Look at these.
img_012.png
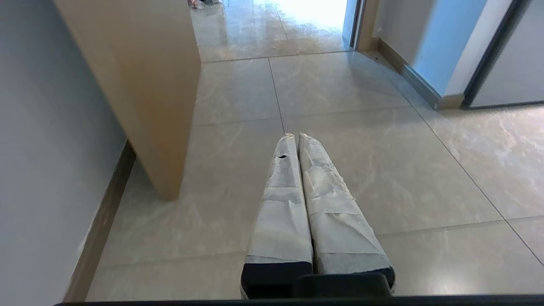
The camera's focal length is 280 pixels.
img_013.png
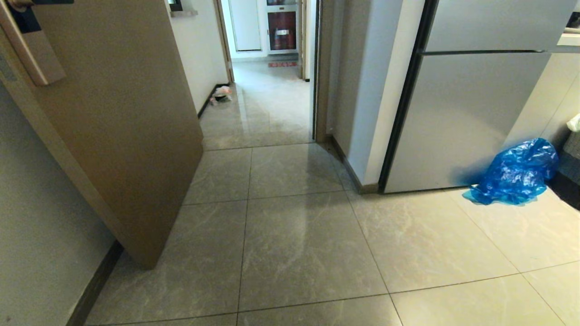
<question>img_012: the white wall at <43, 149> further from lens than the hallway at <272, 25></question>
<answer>Nope.</answer>
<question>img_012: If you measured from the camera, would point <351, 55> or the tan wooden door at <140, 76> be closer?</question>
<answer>The tan wooden door at <140, 76>.</answer>
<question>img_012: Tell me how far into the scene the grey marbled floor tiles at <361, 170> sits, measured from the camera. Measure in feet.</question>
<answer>3.3 feet.</answer>
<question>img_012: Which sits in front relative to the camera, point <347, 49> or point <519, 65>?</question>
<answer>Point <519, 65>.</answer>
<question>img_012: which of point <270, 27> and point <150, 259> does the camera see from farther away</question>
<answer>Point <270, 27>.</answer>
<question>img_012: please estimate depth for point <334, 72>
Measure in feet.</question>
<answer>5.0 feet.</answer>
